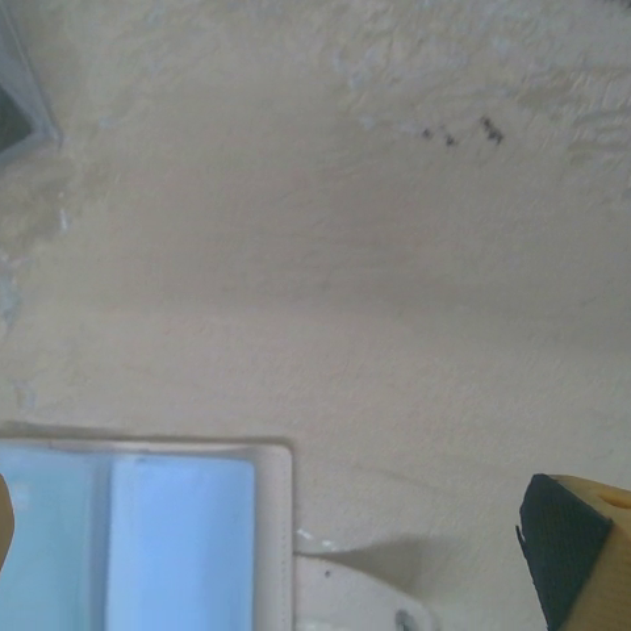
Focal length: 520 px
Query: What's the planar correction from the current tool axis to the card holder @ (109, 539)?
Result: 0.063 meters left; 0.101 meters down
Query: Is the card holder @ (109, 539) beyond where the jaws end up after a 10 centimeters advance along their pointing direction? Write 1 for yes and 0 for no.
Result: 0
